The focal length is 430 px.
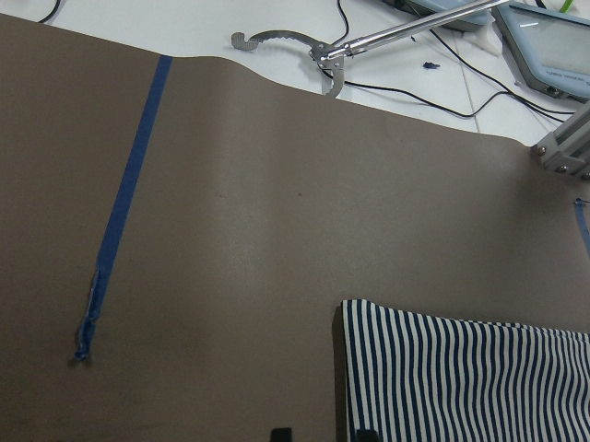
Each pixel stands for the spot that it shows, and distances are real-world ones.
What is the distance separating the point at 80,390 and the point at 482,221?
32.0 centimetres

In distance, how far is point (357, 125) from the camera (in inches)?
15.09

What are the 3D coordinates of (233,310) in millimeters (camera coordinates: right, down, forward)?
(-38, 54, 267)

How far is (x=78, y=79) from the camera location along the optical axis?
323mm

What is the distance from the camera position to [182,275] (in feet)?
0.88

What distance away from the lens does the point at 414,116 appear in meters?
0.58

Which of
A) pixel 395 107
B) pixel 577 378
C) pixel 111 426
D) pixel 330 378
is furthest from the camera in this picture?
pixel 395 107

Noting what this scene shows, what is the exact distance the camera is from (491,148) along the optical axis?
1.371 ft

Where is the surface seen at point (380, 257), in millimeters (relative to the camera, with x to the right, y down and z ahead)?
(63, 25, 319)

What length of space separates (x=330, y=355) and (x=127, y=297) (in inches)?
5.05

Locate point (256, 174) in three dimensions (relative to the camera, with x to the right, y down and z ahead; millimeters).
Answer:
(-29, -37, 325)

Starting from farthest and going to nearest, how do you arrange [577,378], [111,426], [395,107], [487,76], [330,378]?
[487,76] → [395,107] → [577,378] → [330,378] → [111,426]

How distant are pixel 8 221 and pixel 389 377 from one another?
0.25 m

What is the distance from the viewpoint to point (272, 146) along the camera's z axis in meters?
0.34

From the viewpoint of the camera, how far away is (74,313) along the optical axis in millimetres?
240

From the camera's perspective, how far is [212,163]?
0.32 m

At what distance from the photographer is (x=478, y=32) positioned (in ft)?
2.38

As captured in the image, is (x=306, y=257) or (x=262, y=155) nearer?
(x=306, y=257)

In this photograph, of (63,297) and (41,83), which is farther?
(41,83)

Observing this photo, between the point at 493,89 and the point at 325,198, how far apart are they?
1.589ft

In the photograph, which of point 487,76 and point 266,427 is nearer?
point 266,427

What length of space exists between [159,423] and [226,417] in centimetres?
3.5

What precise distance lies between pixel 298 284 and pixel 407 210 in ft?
0.39
